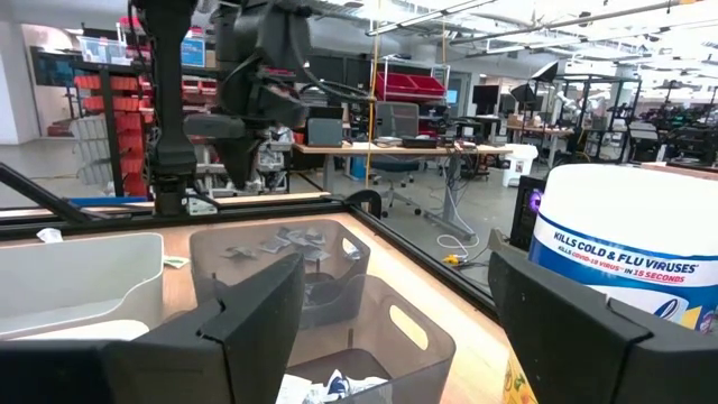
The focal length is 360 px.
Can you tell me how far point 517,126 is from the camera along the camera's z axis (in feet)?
14.554

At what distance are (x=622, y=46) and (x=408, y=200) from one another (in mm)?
3820

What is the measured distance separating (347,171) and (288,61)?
3451mm

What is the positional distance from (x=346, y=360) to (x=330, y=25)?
502.7 cm

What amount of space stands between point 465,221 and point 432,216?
12.20 inches

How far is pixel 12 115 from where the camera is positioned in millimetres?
3916

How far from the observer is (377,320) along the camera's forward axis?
0.368 metres

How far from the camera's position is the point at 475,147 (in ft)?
9.011

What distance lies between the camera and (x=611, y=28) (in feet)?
14.967

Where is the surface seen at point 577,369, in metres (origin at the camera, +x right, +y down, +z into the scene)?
(0.042, 0.032, 0.069)

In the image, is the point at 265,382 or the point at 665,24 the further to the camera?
the point at 665,24

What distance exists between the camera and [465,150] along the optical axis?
263.6 centimetres

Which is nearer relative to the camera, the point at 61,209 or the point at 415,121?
the point at 61,209

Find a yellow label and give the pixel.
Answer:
[517,384]

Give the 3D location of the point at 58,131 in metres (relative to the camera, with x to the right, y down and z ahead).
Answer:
(-3.650, -0.868, 4.314)

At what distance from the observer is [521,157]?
3679 mm

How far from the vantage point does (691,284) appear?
20.1 cm
